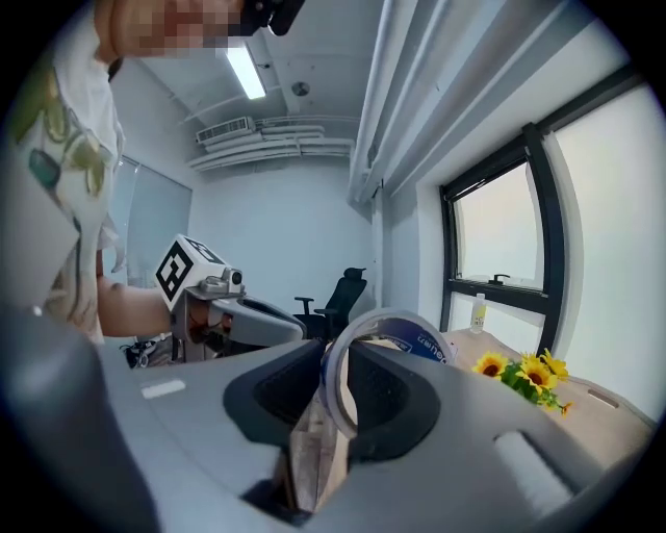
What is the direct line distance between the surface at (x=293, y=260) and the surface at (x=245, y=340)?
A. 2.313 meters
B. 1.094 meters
A
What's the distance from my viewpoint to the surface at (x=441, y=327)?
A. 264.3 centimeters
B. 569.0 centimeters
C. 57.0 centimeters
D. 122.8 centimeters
D
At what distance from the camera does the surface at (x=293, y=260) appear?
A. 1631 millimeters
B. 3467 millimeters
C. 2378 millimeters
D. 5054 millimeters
C
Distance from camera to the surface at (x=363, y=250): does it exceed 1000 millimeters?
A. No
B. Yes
B
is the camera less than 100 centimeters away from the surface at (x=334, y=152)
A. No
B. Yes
A
